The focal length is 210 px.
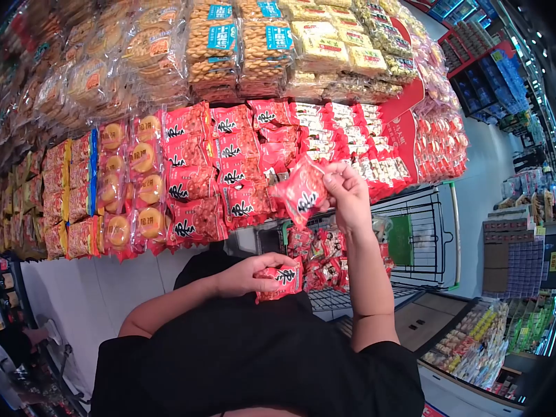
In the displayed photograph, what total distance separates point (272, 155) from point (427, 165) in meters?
0.516

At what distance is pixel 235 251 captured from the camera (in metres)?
1.402

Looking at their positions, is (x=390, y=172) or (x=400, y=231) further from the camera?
(x=400, y=231)

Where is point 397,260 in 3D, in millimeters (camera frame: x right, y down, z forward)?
(646, 279, 990)

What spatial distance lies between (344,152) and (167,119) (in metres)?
0.407

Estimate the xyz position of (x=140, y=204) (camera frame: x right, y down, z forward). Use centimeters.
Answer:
(-26.1, -0.6, 34.6)

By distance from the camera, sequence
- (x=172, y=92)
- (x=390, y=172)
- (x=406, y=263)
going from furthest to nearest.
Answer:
(x=406, y=263)
(x=390, y=172)
(x=172, y=92)

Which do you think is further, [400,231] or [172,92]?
[400,231]

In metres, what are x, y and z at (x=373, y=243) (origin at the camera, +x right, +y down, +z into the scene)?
(0.160, 0.059, 0.328)

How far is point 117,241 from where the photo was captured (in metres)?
0.293

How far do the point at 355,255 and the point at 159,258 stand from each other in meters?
1.335

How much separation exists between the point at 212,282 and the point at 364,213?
0.272 m

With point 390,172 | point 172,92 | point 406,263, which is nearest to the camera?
point 172,92

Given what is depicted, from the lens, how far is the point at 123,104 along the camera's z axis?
27.8 centimetres

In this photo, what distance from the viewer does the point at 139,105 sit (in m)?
0.324

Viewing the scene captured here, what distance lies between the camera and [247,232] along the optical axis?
1.461m

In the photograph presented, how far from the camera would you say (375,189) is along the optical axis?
20.34 inches

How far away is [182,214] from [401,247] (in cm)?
105.1

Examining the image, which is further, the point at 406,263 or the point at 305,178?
the point at 406,263

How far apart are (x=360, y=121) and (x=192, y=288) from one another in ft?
1.890

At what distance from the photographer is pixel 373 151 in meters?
0.514

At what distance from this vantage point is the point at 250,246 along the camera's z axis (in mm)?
1445

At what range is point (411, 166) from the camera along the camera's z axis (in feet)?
1.644
